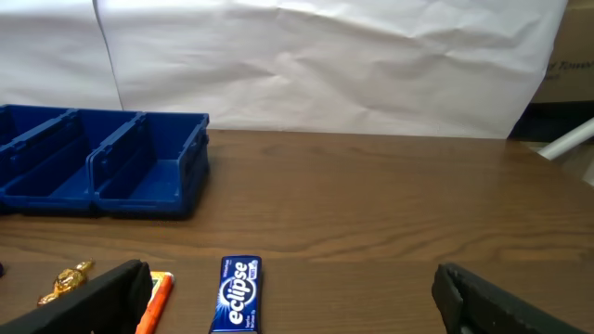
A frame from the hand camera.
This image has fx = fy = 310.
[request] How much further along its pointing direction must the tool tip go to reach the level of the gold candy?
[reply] 11 cm
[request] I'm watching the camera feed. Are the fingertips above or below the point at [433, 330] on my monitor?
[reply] above
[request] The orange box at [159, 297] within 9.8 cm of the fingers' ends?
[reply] yes
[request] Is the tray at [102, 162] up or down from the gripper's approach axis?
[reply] down
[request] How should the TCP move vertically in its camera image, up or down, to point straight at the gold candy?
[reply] down
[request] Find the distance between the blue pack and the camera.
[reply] 26 cm
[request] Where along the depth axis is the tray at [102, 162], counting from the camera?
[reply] 34 cm
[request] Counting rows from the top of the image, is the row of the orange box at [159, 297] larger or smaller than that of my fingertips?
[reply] larger
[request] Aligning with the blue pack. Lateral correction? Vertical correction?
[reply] 5 cm to the left, 14 cm down
